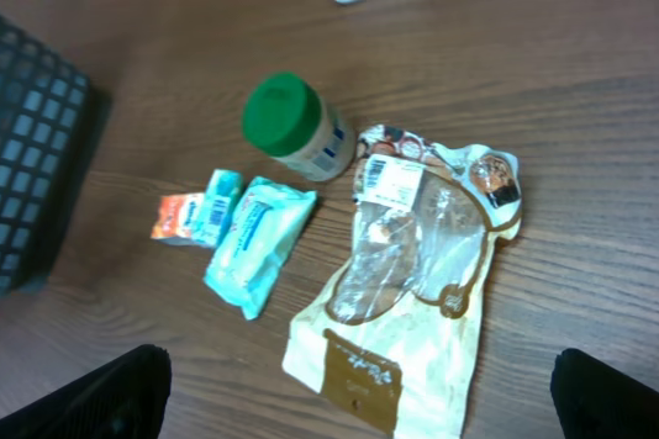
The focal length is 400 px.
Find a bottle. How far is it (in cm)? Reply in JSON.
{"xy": [296, 128], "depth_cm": 30.4}
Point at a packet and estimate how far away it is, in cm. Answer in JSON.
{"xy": [384, 343], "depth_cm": 27.6}
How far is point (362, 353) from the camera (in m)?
0.282
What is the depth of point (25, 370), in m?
0.540
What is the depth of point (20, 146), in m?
0.525
